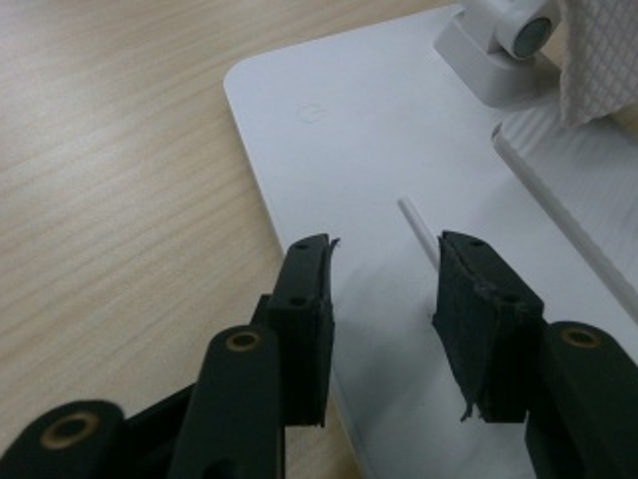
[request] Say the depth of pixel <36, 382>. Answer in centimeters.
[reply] About 12.3 centimeters.
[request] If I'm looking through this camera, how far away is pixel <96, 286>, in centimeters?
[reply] Depth: 13.9 centimeters.
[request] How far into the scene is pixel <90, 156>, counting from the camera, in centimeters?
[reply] It's 17.2 centimeters away.
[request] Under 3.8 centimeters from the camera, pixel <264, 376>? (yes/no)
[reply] No.
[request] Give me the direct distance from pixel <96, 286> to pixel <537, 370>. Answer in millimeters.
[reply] My estimate is 126 millimeters.
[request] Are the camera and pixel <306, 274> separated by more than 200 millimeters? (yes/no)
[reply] No.
